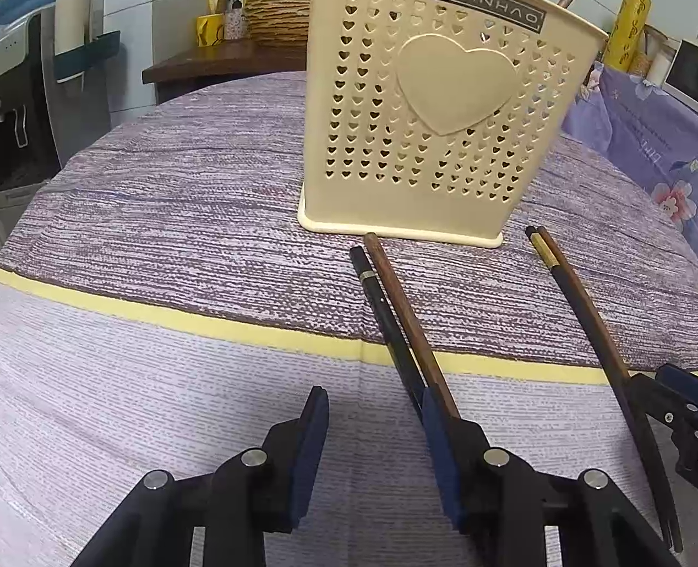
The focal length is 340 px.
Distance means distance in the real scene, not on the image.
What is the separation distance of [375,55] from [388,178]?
0.223 ft

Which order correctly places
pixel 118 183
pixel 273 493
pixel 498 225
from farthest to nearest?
pixel 118 183 > pixel 498 225 > pixel 273 493

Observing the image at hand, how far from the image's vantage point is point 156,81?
59.5 centimetres

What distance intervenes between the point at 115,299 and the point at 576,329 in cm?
26.3

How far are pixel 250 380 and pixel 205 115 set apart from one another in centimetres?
31.3

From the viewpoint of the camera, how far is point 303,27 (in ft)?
1.888

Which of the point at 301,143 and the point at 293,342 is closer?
the point at 293,342

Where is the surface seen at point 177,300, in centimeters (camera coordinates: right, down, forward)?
(-8.6, 0.7, 15.4)

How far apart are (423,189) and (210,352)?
136mm

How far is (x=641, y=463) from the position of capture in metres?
0.109

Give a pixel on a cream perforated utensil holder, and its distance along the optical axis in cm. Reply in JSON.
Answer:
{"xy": [447, 104], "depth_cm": 13.7}

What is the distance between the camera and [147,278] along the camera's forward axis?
16.1cm

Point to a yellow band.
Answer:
(183,319)

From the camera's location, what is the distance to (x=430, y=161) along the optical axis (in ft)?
0.535

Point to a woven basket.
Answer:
(277, 19)

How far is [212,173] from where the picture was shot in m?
0.232

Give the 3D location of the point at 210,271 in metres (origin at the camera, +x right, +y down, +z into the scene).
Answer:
(-0.074, -0.007, 0.169)

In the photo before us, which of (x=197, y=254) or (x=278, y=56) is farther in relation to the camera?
(x=278, y=56)

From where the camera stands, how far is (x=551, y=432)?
0.407 ft

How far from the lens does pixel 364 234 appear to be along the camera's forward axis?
0.197 metres
